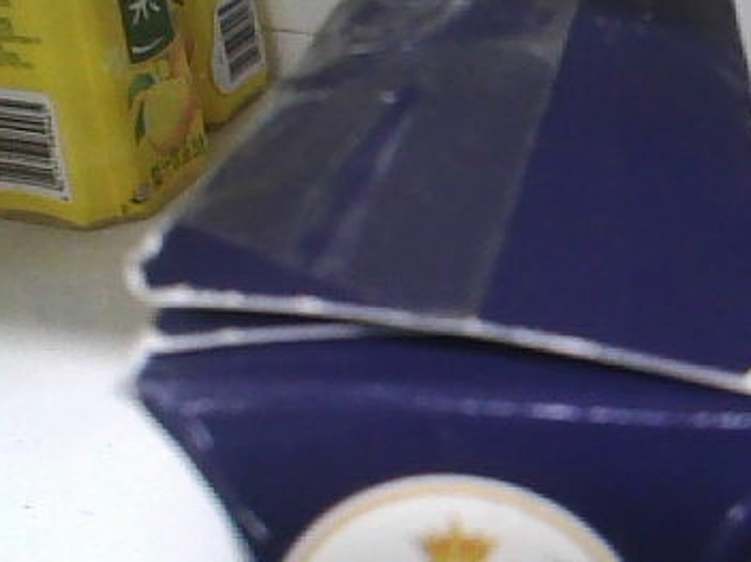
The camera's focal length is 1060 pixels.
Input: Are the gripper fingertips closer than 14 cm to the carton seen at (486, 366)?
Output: yes
